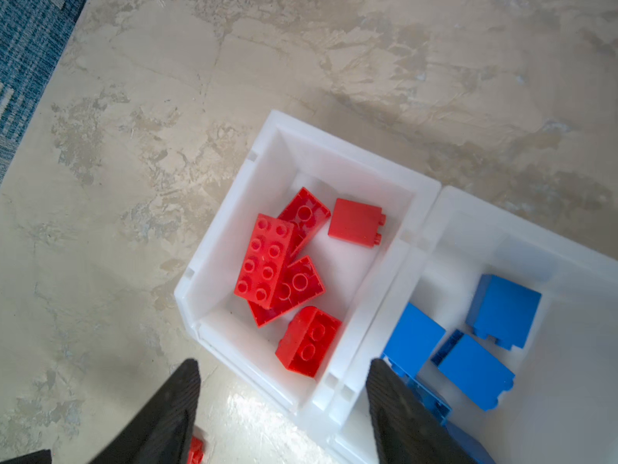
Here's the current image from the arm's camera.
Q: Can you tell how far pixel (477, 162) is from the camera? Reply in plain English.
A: The distance from the camera to pixel (477, 162) is 0.234 meters.
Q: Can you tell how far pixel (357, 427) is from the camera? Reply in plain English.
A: The distance from the camera to pixel (357, 427) is 0.198 meters.
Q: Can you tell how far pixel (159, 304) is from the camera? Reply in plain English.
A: The distance from the camera to pixel (159, 304) is 0.262 meters.
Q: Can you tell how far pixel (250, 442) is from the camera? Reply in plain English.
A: The distance from the camera to pixel (250, 442) is 0.231 meters.
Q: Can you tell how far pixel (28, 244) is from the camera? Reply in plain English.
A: The distance from the camera to pixel (28, 244) is 0.300 meters.
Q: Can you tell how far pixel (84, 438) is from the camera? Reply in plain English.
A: The distance from the camera to pixel (84, 438) is 0.253 meters.
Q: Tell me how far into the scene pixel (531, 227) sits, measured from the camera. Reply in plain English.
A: The distance from the camera to pixel (531, 227) is 0.148 meters.
